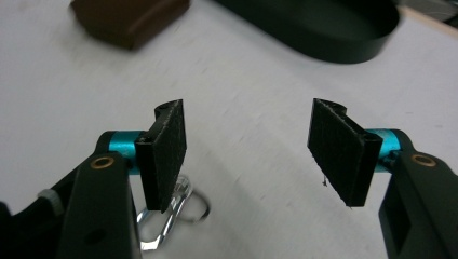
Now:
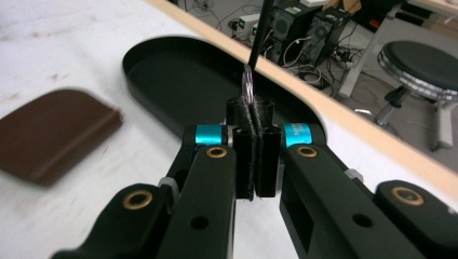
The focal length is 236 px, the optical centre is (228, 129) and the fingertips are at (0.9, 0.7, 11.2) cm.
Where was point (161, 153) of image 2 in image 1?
[231, 32]
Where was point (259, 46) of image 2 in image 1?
out of view
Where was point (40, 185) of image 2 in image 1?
[127, 49]
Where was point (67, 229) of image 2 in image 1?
[159, 81]
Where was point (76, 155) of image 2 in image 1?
[155, 24]
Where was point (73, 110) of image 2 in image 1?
out of view
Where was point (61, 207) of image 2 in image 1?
[149, 67]
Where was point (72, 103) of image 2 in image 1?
out of view
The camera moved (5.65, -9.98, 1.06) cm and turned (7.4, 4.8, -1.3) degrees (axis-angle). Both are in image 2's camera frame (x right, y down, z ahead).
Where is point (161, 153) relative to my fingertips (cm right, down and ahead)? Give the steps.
Same point in image 1: (231, 32)
Lens distortion: small
With the camera's turn undone = (231, 32) rotated by (-7.4, -4.8, 1.3) degrees = (213, 66)
Disparity in y = 66 - 153 = -87 px
Pixels from centre = 66 - 129 = -63 px
Depth = (focal length * move down - pixels from centre * move ahead) / disparity = (236 * (-9.98) - (-63) * 1.06) / (-87) = (-2355.28 - (-66.78)) / (-87) = -2288.5 / (-87) = 26.3 cm
Right of the camera = (x - centre x) * depth / focal length = (161 - 228) * 26.3 / 236 = -7.5 cm
Down from the camera = (y - centre y) * depth / focal length = (153 - 129) * 26.3 / 236 = 2.7 cm
Offset = (right, down, depth) - fingertips = (-7.5, 2.7, 26.3) - (0.9, 0.7, 11.2) = (-8.4, 2.0, 15.1) cm
Would closing now pinch that exact spot? no
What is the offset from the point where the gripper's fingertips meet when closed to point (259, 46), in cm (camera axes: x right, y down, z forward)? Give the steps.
Same point in image 1: out of view, so can't triangulate
Estimated depth ~ 30.3 cm
Right of the camera = (x - centre x) * depth / focal length = (259 - 228) * 30.3 / 236 = 4.0 cm
Down from the camera = (y - centre y) * depth / focal length = (46 - 129) * 30.3 / 236 = -10.7 cm
Offset = (right, down, depth) - fingertips = (4.0, -10.7, 30.3) - (0.9, 0.7, 11.2) = (3.1, -11.4, 19.1) cm
Would closing now pinch that exact spot? no
